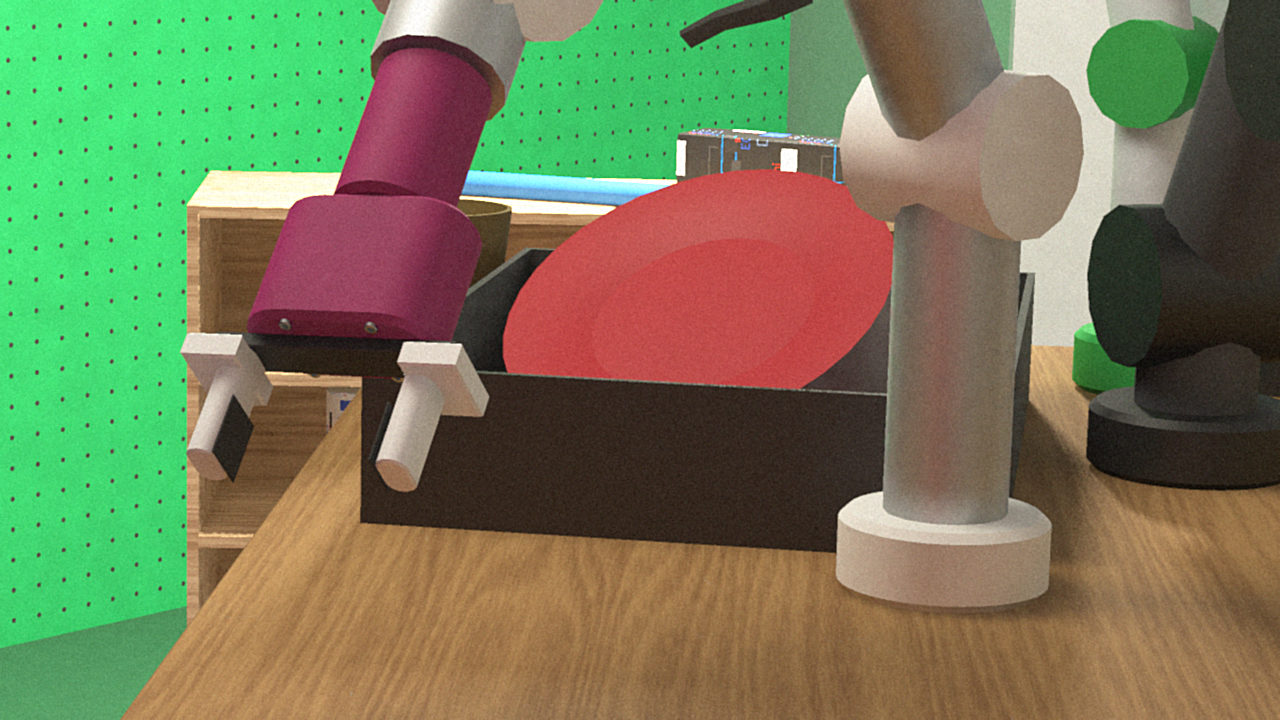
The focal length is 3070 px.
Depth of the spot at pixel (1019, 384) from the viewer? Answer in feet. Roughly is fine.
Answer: 5
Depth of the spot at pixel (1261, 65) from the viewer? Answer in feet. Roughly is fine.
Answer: 4
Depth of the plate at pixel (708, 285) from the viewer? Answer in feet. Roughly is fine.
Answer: 5
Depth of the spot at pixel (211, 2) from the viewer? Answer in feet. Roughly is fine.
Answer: 15
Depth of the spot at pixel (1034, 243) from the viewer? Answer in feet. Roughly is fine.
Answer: 17
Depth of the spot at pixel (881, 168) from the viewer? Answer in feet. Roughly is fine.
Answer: 4
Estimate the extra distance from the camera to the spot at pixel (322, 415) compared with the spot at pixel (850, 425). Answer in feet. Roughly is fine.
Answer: 7
